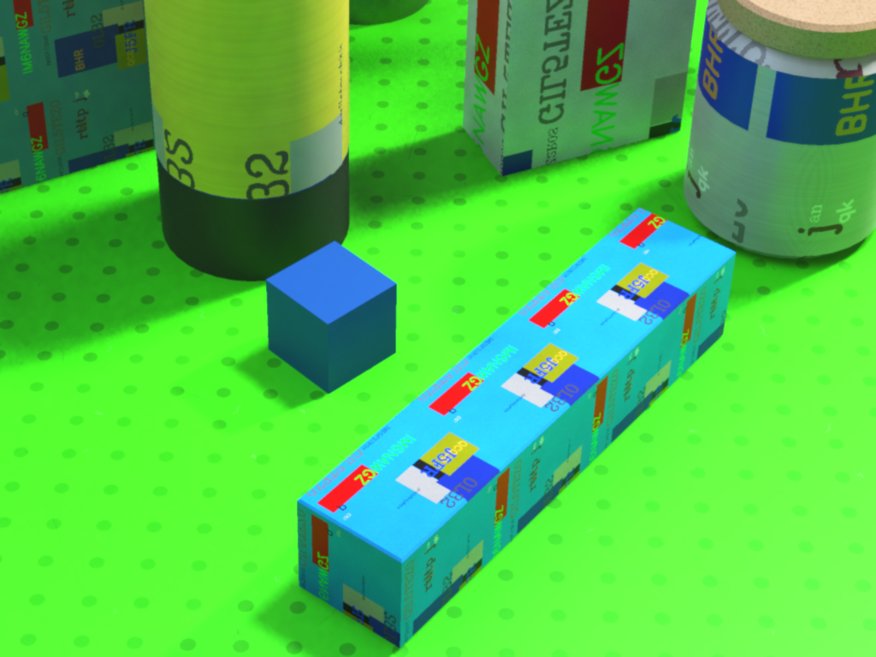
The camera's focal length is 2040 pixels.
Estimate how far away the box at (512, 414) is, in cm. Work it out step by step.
Real span ≈ 5.9 cm
Edge pixels: (460, 361), (574, 478)
Span in the image = √((574 − 460)² + (478 − 361)²) = 163 px
Distance = focal length × real span / span in the image = 2040 × 5.9 / 163 = 73.8 cm
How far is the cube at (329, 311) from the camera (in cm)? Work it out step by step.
Real span ≈ 4.8 cm
Edge pixels: (298, 261), (366, 370)
Span in the image = √((366 − 298)² + (370 − 261)²) = 128 px
Distance = focal length × real span / span in the image = 2040 × 4.8 / 128 = 76.5 cm
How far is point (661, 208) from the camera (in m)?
0.843
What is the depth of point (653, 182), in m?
0.856
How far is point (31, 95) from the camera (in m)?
0.816
